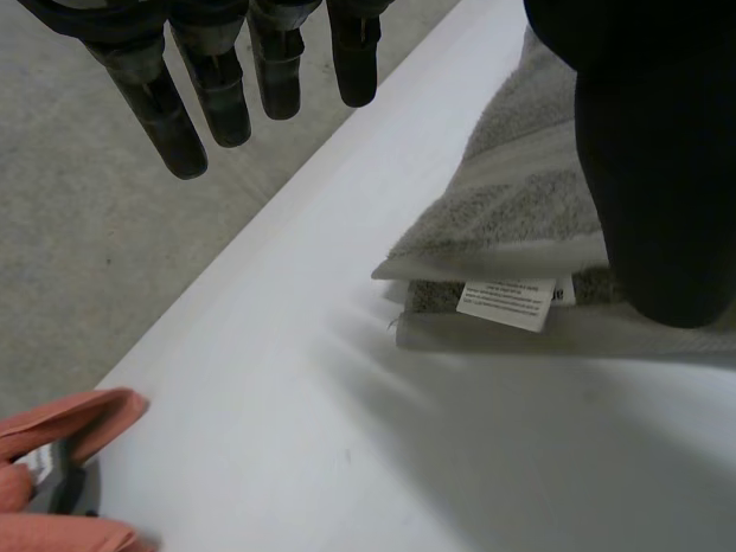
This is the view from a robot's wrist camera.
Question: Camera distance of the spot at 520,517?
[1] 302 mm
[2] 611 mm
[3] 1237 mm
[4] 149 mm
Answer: 4

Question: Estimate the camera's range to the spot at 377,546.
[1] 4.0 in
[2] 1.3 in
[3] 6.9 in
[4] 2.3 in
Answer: 3

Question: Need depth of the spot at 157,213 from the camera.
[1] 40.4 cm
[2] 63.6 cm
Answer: 2

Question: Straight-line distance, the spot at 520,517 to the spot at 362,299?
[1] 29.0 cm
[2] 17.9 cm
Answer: 2

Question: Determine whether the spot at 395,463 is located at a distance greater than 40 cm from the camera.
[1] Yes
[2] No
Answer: 2

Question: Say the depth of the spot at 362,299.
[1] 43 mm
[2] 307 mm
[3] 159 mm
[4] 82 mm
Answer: 2

